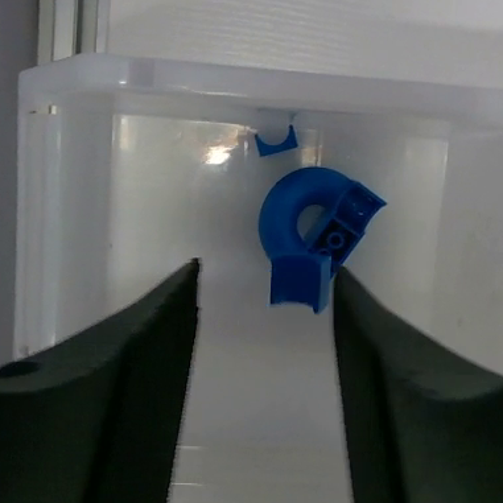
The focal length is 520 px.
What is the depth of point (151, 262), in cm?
22.2
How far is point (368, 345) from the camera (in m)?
0.093
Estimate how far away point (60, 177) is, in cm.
17.9
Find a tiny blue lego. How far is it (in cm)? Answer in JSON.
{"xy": [305, 262], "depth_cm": 19.8}
